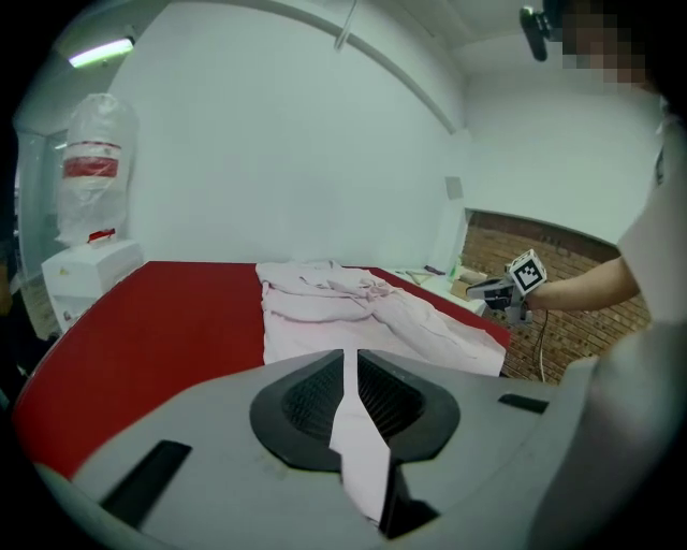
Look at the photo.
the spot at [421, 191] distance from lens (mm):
1087
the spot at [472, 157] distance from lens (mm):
1076
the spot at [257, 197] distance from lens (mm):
564
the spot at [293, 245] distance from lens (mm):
714
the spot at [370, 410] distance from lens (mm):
85
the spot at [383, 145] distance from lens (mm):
793
